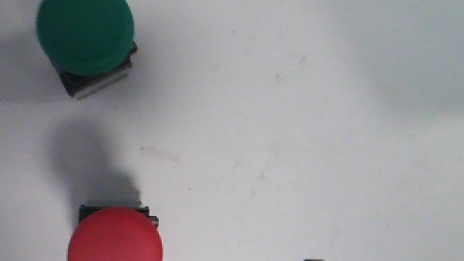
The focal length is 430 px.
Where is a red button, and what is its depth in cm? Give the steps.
Position in the image: (115, 253)
Opposite edges: (68, 255), (162, 255)
Apparent size = 162 - 68 = 94 px
Physical size ≈ 3.7 cm
Distance = focal length · physical size / apparent size = 430 · 3.7 / 94 = 16.9 cm
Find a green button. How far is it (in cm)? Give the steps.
Position in the image: (86, 21)
Opposite edges: (37, 30), (133, 30)
Apparent size = 133 - 37 = 96 px
Physical size ≈ 3.8 cm
Distance = focal length · physical size / apparent size = 430 · 3.8 / 96 = 17.0 cm
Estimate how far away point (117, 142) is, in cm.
25.4
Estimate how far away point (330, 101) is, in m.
0.272
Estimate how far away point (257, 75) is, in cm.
26.5
